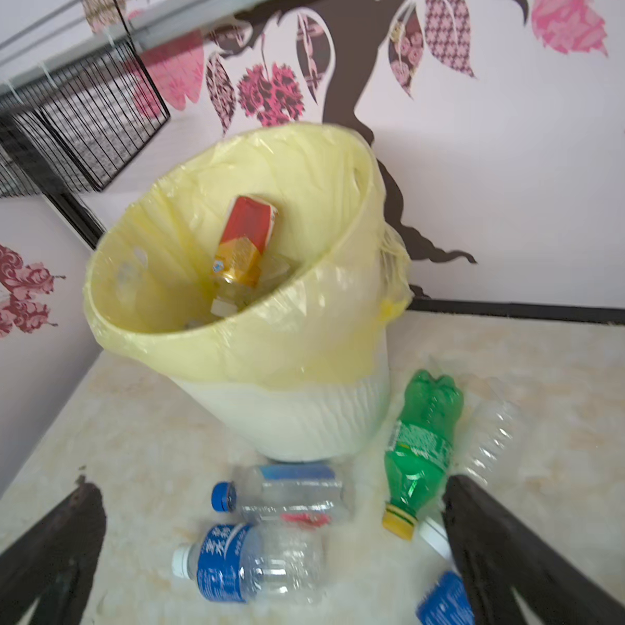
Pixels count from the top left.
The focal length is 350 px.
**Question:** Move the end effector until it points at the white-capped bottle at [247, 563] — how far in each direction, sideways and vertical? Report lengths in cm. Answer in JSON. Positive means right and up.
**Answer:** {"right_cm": -2.2, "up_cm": -29.0}

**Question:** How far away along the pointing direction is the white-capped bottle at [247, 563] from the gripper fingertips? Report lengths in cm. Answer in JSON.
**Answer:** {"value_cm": 13.8}

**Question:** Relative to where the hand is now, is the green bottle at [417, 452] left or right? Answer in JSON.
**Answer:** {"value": "right"}

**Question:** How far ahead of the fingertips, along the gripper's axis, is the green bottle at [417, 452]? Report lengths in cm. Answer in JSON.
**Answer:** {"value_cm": 18.6}

